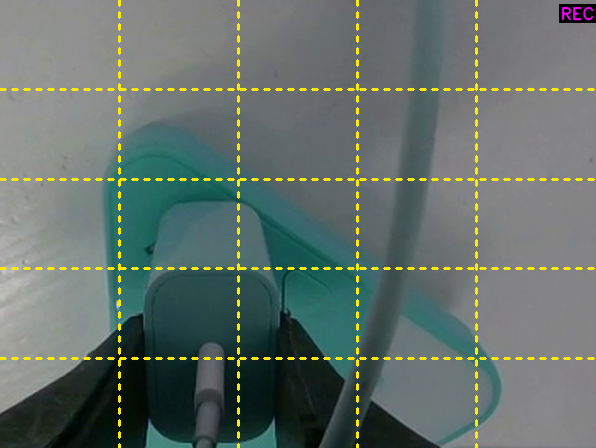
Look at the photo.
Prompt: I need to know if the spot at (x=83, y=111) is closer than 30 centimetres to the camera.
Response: yep

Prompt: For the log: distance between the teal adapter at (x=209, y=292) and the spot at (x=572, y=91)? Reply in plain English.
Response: The spot at (x=572, y=91) lies at a distance from the teal adapter at (x=209, y=292) of about 16.7 centimetres.

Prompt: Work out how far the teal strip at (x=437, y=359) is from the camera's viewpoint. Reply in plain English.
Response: From where the picture was taken, the teal strip at (x=437, y=359) is about 20.7 centimetres away.

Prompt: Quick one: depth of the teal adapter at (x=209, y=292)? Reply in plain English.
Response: In camera coordinates, the teal adapter at (x=209, y=292) has a depth of 12.7 centimetres.

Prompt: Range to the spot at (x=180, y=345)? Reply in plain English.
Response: The camera is separated from the spot at (x=180, y=345) by 12.8 centimetres.

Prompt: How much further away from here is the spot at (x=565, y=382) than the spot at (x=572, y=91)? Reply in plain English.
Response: The offset in depth of the spot at (x=565, y=382) relative to the spot at (x=572, y=91) is 4.4 centimetres.

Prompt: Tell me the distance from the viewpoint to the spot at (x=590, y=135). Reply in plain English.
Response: The range from the camera to the spot at (x=590, y=135) is 24.3 centimetres.

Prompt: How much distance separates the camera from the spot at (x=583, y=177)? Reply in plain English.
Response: In camera coordinates, the spot at (x=583, y=177) has a depth of 24.8 centimetres.

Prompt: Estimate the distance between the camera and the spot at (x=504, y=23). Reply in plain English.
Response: The distance from the camera to the spot at (x=504, y=23) is 21.8 centimetres.

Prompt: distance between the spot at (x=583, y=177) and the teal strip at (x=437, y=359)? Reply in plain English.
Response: The segment joining the spot at (x=583, y=177) and the teal strip at (x=437, y=359) has a length of 9.5 centimetres.

